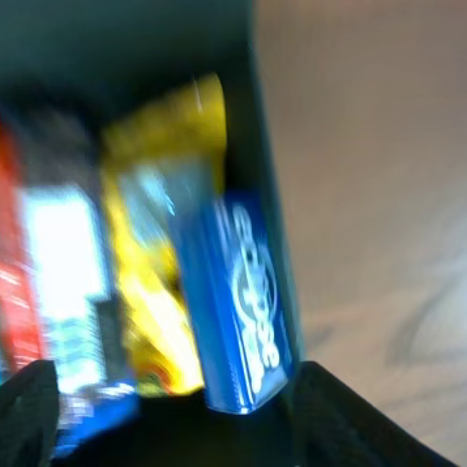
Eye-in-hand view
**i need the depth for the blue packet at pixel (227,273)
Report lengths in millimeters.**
155 millimeters

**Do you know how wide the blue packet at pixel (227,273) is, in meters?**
0.036 meters

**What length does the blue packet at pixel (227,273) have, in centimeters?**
7.7 centimeters

